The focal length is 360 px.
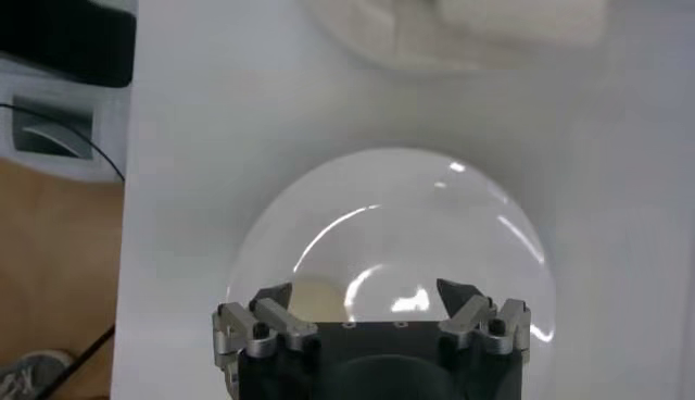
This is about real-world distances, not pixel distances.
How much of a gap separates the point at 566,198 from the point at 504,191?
0.09 metres

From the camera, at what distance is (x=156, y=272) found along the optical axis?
0.34m

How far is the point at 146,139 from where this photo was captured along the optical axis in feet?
1.09

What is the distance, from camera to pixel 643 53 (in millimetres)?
371

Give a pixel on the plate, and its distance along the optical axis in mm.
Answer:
[390,219], 341 mm

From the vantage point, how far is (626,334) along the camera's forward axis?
385 millimetres

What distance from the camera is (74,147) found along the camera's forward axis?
798 mm

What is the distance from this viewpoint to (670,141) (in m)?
0.38

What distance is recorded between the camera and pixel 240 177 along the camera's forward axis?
1.114 feet

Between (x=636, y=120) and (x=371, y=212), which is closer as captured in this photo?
(x=371, y=212)

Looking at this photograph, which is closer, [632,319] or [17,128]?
[632,319]

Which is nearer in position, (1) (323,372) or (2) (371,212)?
(1) (323,372)

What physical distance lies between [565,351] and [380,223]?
0.25 m

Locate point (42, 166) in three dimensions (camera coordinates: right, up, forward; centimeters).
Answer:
(-70.3, 9.1, 80.9)

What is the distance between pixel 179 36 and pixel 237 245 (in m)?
0.20

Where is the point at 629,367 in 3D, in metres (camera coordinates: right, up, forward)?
(0.305, -0.176, 0.387)

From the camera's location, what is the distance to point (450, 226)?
1.136 ft

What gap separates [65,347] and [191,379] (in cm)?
97.4
